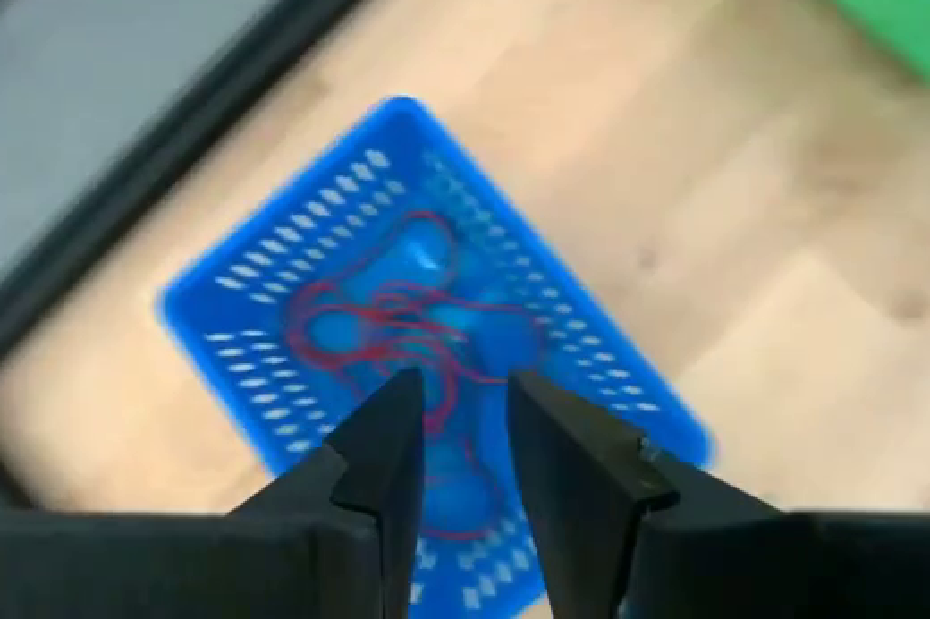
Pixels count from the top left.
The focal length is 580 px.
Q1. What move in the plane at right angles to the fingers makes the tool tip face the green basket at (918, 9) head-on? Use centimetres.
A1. 17 right / 8 up

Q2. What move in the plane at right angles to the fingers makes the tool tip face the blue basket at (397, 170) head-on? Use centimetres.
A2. 2 left / 3 up

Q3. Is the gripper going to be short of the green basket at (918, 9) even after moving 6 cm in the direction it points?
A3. yes

